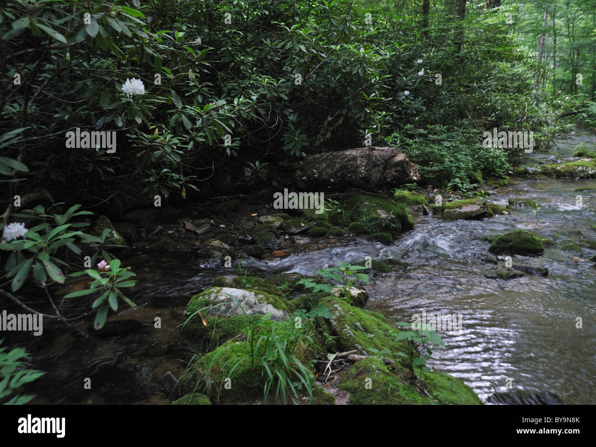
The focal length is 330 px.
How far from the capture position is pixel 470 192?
8482mm

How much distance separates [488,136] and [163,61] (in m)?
9.65

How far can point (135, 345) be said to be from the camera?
9.64 feet

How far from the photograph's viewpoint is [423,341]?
6.73 ft

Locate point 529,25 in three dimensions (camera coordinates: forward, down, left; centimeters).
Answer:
(2315, -1407, -1647)

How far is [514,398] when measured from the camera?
2377 mm

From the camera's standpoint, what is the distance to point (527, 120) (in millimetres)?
10842

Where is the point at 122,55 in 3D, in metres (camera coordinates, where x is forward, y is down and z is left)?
(3.17, -1.63, 1.70)

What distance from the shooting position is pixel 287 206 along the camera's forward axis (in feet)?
23.8

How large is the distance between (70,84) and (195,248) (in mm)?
2816

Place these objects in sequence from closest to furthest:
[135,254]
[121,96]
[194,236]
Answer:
[121,96]
[135,254]
[194,236]

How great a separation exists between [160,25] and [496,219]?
7791mm

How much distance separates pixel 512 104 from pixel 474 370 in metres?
10.5

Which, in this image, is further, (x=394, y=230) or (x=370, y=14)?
(x=370, y=14)

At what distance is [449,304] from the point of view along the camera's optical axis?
3.74 meters

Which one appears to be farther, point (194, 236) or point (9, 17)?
point (194, 236)

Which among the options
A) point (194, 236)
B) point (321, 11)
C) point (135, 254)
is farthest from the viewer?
point (321, 11)

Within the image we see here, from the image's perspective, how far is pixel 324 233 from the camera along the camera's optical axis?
20.1ft

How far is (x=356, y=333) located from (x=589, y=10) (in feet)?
100

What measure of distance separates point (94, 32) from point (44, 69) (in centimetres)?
231

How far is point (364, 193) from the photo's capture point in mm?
6915

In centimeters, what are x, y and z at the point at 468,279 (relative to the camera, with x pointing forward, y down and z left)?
(436, 75, -228)

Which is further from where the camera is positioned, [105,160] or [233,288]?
[105,160]
